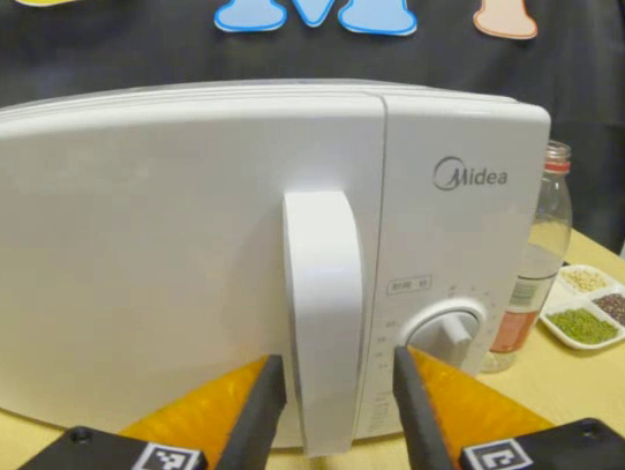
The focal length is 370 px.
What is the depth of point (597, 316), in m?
0.318
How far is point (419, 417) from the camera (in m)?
0.091
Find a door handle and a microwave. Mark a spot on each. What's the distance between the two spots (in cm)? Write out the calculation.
Door handle: pixel (324, 313), depth ~ 10.4 cm
Microwave: pixel (114, 255), depth ~ 12.0 cm
Offset across the image ~ 8.1 cm
Depth offset = 12.0 - 10.4 = 1.6 cm
Distance = sqrt(offset across the image**2 + depth offset**2) = sqrt(8.1**2 + 1.6**2) = 8.3 cm
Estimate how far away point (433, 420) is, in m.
0.088
